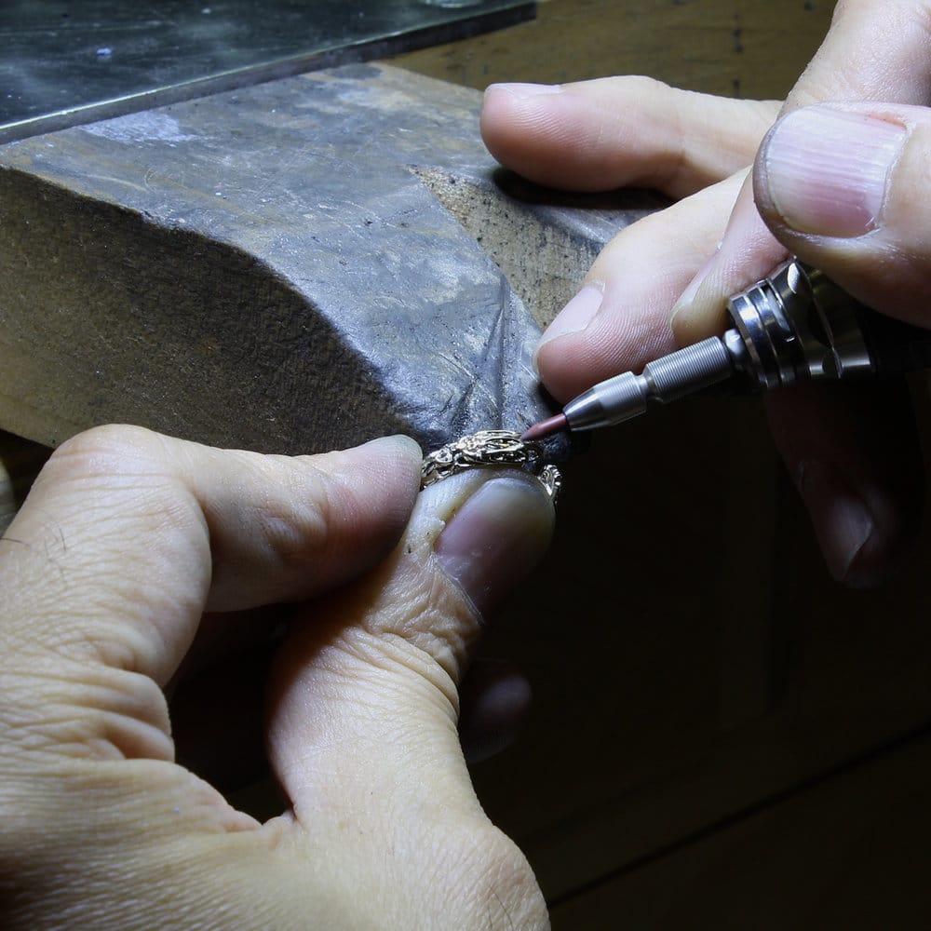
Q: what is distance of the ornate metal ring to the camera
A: 24.5 cm
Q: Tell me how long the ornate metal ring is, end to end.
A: 2.0 cm
